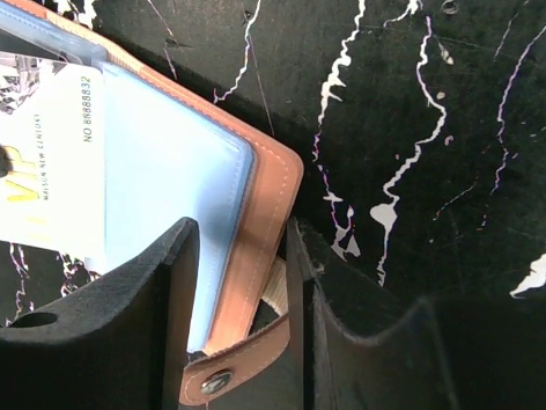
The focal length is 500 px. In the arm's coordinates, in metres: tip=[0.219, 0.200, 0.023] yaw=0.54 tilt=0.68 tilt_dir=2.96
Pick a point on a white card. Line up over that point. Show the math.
White card: pixel (35, 163)
Where the gripper would land: (240, 227)
Offset right in the image ≈ -0.076 m
Offset up in the image ≈ 0.007 m
Image right, in the arm's axes = (cos(yaw), sin(yaw)) = (cos(0.54), sin(0.54)) = (0.858, 0.514)
Image up, in the arm's axes = (-sin(yaw), cos(yaw)) = (-0.514, 0.858)
Move = offset right × image right + offset up × image up = -0.076 × (0.858, 0.514) + 0.007 × (-0.514, 0.858) = (-0.069, -0.033) m
Goal = tip + move = (0.219, 0.200) + (-0.069, -0.033) = (0.150, 0.167) m
Distance to move = √((-0.069)² + (-0.033)²) = 0.076 m
Lined up before the move (within 0.02 m)? 0.076 ≥ 0.02, so no
